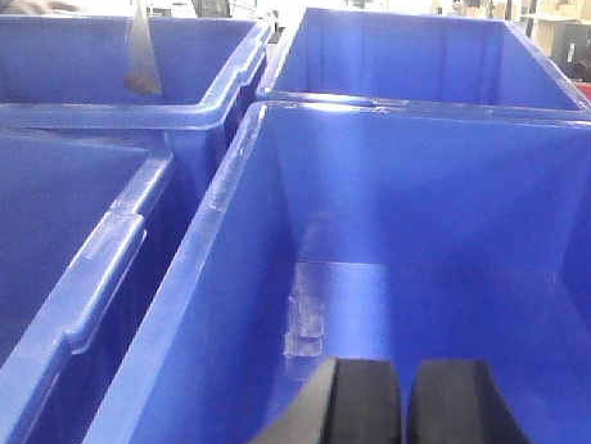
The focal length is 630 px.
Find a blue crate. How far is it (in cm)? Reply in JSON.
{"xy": [436, 63], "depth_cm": 105.1}
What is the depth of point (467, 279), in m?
0.662
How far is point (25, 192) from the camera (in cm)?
49.3
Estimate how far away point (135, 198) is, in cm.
42.0
